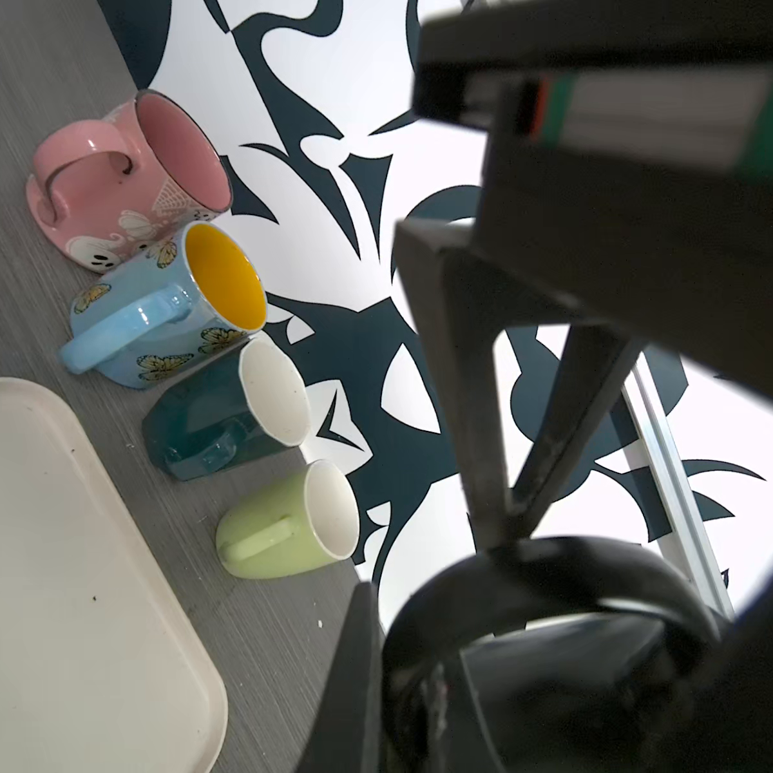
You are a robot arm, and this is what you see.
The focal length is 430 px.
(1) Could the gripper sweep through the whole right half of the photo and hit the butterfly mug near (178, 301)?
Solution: no
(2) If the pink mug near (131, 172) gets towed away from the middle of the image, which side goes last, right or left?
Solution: right
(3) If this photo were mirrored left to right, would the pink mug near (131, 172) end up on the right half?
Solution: yes
